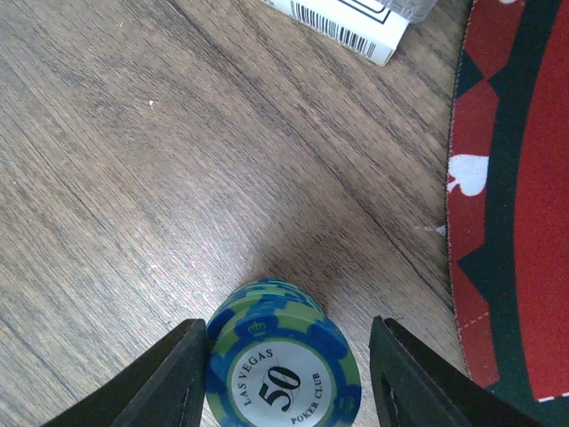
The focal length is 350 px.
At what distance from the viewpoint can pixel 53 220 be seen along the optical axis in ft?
0.435

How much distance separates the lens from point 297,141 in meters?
0.119

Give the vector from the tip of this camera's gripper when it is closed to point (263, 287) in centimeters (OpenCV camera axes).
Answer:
(-0.8, -1.1, 1.4)

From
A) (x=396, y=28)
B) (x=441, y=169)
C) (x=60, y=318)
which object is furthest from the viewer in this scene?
(x=60, y=318)

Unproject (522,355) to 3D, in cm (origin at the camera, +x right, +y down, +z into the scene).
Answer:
(8.2, 4.8, 11.7)

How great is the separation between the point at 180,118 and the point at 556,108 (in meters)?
0.123

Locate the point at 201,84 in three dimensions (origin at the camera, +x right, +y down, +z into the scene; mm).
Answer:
(-28, -45, 120)

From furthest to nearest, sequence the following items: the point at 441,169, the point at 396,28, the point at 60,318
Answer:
the point at 60,318
the point at 441,169
the point at 396,28

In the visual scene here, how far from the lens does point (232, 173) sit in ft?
0.404

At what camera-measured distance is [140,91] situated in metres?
0.123

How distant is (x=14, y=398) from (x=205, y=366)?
114mm

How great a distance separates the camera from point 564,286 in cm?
11.3

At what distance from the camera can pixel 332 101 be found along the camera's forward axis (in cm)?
11.6

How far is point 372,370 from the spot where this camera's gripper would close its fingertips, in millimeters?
25

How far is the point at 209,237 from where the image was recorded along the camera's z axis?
0.127 meters

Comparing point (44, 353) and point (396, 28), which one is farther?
point (44, 353)

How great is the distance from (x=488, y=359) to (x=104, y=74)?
0.169m

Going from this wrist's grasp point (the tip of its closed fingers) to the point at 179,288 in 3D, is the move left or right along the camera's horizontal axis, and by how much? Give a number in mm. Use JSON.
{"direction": "left", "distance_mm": 41}

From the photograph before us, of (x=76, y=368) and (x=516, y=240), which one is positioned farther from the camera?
(x=76, y=368)

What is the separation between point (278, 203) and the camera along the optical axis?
0.122 metres

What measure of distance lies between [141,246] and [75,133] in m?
0.049

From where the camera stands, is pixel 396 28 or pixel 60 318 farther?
pixel 60 318

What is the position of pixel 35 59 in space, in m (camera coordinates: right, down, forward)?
(-0.091, -0.057, 0.126)

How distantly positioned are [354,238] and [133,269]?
0.273 feet

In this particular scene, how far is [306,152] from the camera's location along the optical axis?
11.9cm

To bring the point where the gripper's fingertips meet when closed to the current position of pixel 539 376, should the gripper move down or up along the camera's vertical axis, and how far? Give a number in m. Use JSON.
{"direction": "down", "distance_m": 0.021}

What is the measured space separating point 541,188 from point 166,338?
4.71 inches
